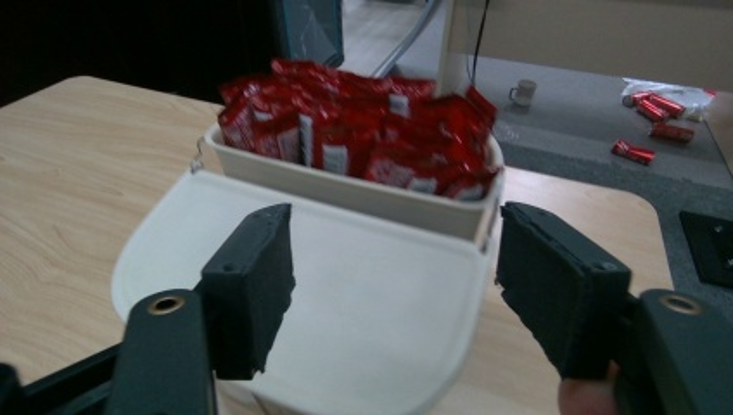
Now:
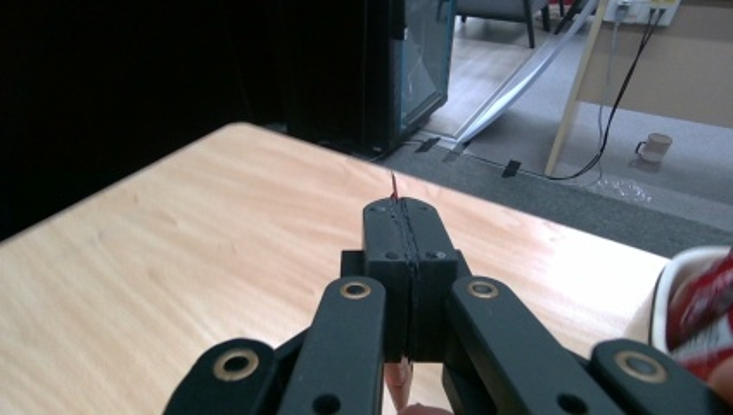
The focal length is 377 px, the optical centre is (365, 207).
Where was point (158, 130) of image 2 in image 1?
hidden
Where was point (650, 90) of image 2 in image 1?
[503, 38]
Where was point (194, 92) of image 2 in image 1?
[62, 60]
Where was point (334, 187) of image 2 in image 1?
[159, 120]
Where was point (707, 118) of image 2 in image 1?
[548, 61]
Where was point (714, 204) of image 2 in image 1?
[566, 137]
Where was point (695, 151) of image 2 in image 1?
[557, 94]
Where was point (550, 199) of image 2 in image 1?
hidden
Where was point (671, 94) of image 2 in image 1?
[519, 41]
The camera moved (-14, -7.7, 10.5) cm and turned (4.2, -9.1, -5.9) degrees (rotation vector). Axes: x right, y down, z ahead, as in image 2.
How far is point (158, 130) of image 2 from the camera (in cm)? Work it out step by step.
In image 1: hidden, so can't triangulate
Depth ≈ 115.8 cm
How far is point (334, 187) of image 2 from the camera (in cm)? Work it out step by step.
In image 1: (159, 120)
Lens distortion: small
Without the rotation = (159, 120) rotated by (-4.2, 9.1, 5.9) degrees = (241, 137)
Parallax in x = 241 - 334 = -93 px
Pixels from centre = 241 - 365 = -124 px
Depth = (focal length * move right - pixels from centre * move ahead) / parallax = (377 * (-14) - (-124) * 10.5) / (-93) = (-5278 - (-1302)) / (-93) = -3976 / (-93) = 42.8 cm
